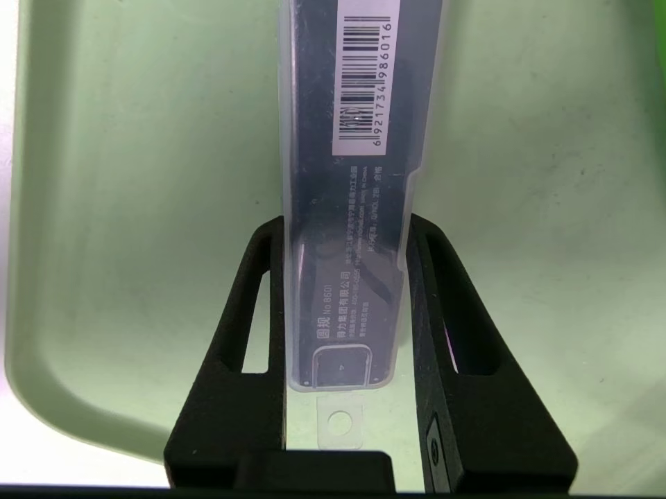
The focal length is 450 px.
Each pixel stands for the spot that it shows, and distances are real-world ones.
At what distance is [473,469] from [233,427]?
4.3cm

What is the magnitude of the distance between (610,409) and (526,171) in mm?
112

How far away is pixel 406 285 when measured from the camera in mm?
159

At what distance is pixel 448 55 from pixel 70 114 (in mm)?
103

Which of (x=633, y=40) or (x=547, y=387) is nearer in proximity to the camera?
(x=633, y=40)

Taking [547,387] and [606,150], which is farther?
[547,387]

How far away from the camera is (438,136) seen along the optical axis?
0.126 m

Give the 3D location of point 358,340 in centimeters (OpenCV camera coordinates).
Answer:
(0.9, 3.3, 16.2)

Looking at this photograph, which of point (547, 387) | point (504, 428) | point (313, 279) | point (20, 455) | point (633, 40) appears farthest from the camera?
point (20, 455)

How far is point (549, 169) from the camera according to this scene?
0.430 ft

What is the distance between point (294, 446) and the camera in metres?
0.218

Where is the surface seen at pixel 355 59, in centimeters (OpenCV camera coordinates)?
(0.6, -4.8, 11.4)

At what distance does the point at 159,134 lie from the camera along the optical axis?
12.5 centimetres

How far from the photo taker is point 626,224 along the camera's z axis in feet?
0.461

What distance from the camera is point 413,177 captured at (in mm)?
134

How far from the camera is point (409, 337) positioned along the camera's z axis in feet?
0.602

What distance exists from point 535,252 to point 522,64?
0.189 feet

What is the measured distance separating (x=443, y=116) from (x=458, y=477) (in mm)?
88

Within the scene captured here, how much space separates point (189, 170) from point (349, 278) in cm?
6.1

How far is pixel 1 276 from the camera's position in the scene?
0.492 feet

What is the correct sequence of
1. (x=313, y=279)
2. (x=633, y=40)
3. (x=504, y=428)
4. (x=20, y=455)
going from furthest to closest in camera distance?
(x=20, y=455), (x=313, y=279), (x=633, y=40), (x=504, y=428)

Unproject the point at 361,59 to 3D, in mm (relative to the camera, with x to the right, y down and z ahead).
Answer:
(7, -48, 114)
